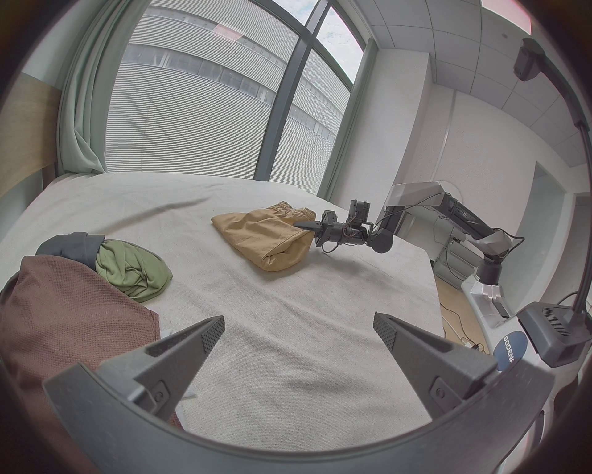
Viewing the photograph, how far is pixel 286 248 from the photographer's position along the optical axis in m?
0.352

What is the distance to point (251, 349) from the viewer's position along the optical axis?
0.176 m

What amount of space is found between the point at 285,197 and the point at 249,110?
2.804ft

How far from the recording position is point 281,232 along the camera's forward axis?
0.378 m

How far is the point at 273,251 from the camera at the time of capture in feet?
1.056

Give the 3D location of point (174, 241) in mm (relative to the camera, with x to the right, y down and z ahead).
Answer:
(-264, 9, 296)

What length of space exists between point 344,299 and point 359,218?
0.745 ft

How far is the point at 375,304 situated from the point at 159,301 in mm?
409

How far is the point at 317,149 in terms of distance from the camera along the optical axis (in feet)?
5.887

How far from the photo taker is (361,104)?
164.1 centimetres

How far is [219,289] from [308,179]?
191.8 centimetres

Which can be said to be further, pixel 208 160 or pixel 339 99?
pixel 339 99

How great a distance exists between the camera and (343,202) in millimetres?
2115

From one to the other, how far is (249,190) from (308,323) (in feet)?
2.696

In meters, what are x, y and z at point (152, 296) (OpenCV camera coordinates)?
(-0.209, 0.085, 0.176)

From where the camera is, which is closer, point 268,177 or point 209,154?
point 209,154

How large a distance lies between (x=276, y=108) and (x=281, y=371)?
170.5 centimetres

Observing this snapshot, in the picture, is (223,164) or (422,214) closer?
(223,164)

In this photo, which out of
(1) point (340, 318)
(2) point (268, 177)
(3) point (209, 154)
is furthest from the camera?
(2) point (268, 177)

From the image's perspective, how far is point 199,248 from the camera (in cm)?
30.7

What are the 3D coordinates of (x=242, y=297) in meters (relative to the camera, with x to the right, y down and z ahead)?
(-0.088, 0.099, 0.245)

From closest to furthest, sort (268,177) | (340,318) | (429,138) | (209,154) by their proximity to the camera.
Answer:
(340,318)
(209,154)
(268,177)
(429,138)

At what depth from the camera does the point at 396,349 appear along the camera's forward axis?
66 mm
